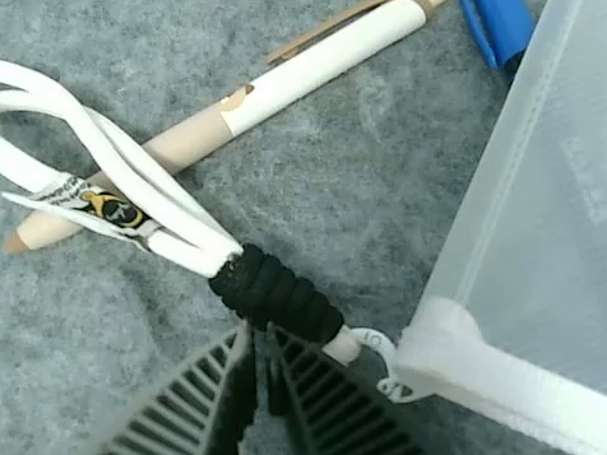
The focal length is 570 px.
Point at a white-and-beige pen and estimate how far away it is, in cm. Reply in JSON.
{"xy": [253, 88], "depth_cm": 18.7}
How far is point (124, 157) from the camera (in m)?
0.174
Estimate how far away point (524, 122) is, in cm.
15.1
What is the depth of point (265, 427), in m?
0.159
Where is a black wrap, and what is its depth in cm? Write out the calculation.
Position in the image: (279, 296)
Edges: (225, 265), (333, 339)
Apparent size = sqrt((333 - 225)^2 + (339 - 265)^2) = 131 px
Actual size: about 3.5 cm
Distance from the camera = focal length * actual size / apparent size = 570 * 3.5 / 131 = 15.2 cm
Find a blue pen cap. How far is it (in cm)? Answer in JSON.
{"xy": [496, 10], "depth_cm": 18.7}
